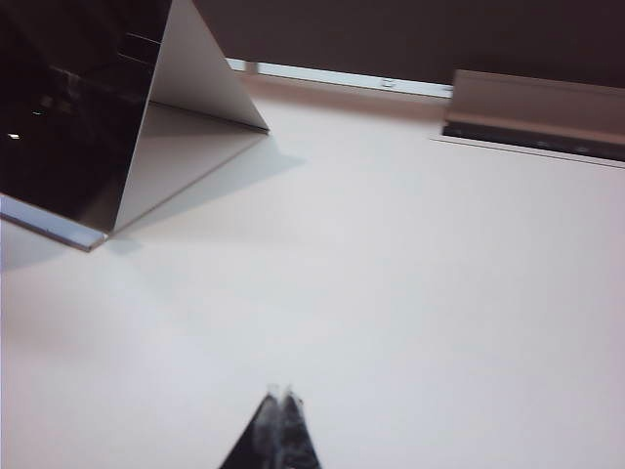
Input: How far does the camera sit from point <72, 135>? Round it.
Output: Point <72, 135> sits about 32 cm away.
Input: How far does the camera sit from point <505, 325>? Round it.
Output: Point <505, 325> sits about 29 cm away.
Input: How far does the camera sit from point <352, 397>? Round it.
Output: Point <352, 397> sits about 24 cm away.
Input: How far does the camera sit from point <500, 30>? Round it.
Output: Point <500, 30> sits about 56 cm away.
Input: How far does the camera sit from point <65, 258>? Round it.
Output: Point <65, 258> sits about 34 cm away.
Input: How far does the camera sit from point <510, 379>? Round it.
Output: Point <510, 379> sits about 26 cm away.
